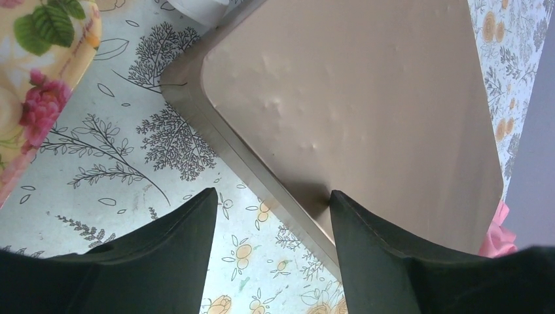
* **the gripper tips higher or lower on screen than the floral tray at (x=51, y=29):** Lower
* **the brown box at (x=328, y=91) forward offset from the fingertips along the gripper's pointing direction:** 0.03 meters
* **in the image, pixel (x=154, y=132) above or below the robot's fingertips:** Above
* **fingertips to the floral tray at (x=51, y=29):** 0.13 meters
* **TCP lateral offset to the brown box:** Right 0.03 meters
